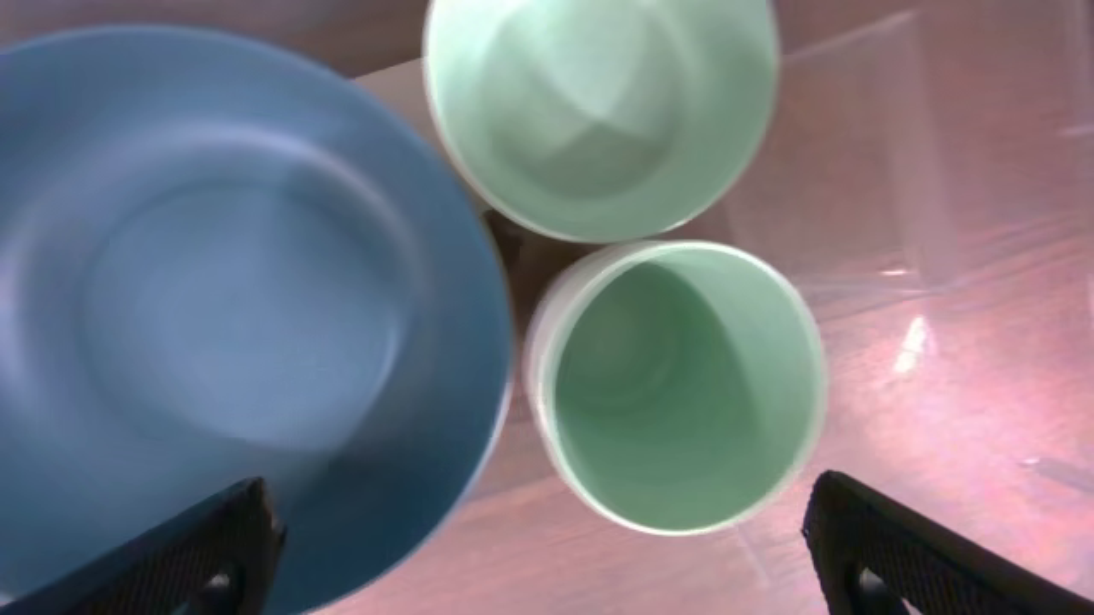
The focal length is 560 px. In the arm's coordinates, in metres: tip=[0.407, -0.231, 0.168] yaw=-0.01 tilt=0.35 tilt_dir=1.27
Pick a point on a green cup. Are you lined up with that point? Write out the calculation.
Green cup: pixel (602, 96)
Going straight down, the gripper lands at: (513, 363)
Gap right in the picture ≈ 0.039 m
Gap up in the picture ≈ 0.107 m
Picture right, in the arm's axes = (cos(yaw), sin(yaw)) = (cos(-0.01), sin(-0.01)) = (1.000, -0.010)
Picture up, in the arm's axes = (-sin(yaw), cos(yaw)) = (0.010, 1.000)
Move = gap right · picture right + gap up · picture up = 0.039 · (1.000, -0.010) + 0.107 · (0.010, 1.000) = (0.040, 0.107) m
Target = tip + move = (0.407, -0.231) + (0.040, 0.107) = (0.447, -0.124) m
Length of the move = √(0.040² + 0.107²) = 0.114 m
Lined up (within 0.02 m)? 0.114 ≥ 0.02, so no
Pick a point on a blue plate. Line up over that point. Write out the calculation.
Blue plate: pixel (257, 330)
Going straight down, the gripper lands at: (513, 363)
Gap right in the picture ≈ -0.105 m
Gap up in the picture ≈ 0.007 m
Picture right, in the arm's axes = (cos(yaw), sin(yaw)) = (cos(-0.01), sin(-0.01)) = (1.000, -0.010)
Picture up, in the arm's axes = (-sin(yaw), cos(yaw)) = (0.010, 1.000)
Move = gap right · picture right + gap up · picture up = -0.105 · (1.000, -0.010) + 0.007 · (0.010, 1.000) = (-0.105, 0.008) m
Target = tip + move = (0.407, -0.231) + (-0.105, 0.008) = (0.302, -0.223) m
Length of the move = √((-0.105)² + 0.008²) = 0.105 m
Lined up before the move (within 0.02 m)? 0.105 ≥ 0.02, so no
